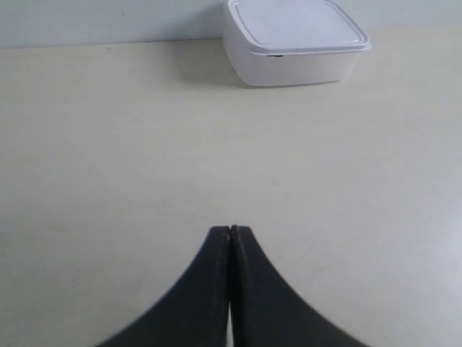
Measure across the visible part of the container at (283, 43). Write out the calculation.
True span ≈ 20.8 cm
Opposite edges: (224, 43), (369, 43)
Apparent span = 369 - 224 = 145 px
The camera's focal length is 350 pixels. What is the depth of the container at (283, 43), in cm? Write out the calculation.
Depth = focal length × true span / apparent span = 350 × 20.8 / 145 = 50.2 cm
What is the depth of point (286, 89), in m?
0.509
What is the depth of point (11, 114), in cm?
39.6
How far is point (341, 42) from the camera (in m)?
0.497
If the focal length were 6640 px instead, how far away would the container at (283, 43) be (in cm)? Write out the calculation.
Depth = focal length × true span / apparent span = 6640 × 20.8 / 145 = 952.5 cm
